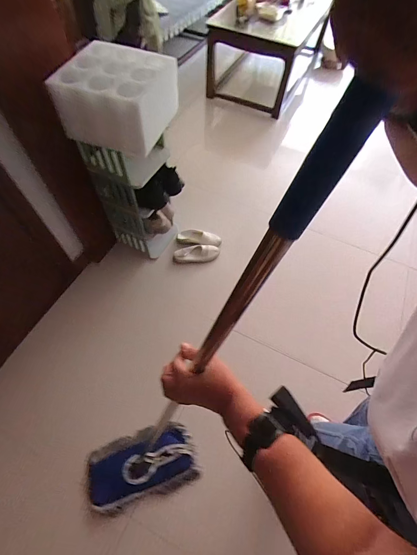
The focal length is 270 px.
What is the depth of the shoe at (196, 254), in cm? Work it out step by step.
Edges: (173, 255), (219, 253)
True span parallel to the image plane ~ 26.3 cm
Span in pixels = sqrt((219 - 173)**2 + (255 - 253)**2) = 46 px
Distance from the camera = focal length * true span / span in pixels = 270 * 26.3 / 46 = 154.4 cm
